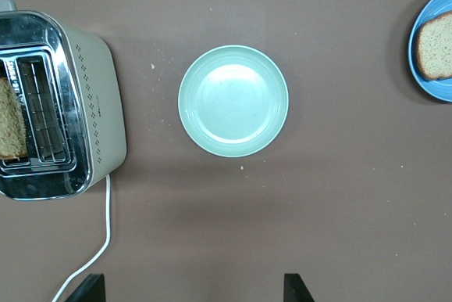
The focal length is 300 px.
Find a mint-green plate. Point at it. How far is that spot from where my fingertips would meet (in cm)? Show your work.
Where the fingertips would meet: at (195, 279), depth ≈ 16.4 cm
Mint-green plate: at (233, 101), depth ≈ 56.4 cm
Ahead = object depth − fingertip depth = 56.4 − 16.4 = 40.0 cm
Right of the fingertips ≈ 4.4 cm
Down from the fingertips ≈ -18.1 cm
Straight-line distance = √(ahead² + right² + down²) = √(40.0² + 4.4² + (-18.1)²) = 44.1 cm
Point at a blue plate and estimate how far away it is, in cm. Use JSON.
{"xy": [438, 89], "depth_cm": 53.8}
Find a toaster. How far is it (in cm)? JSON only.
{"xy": [99, 91], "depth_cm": 46.6}
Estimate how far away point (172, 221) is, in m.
0.63
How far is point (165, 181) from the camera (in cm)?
61.1
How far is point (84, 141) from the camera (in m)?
0.41
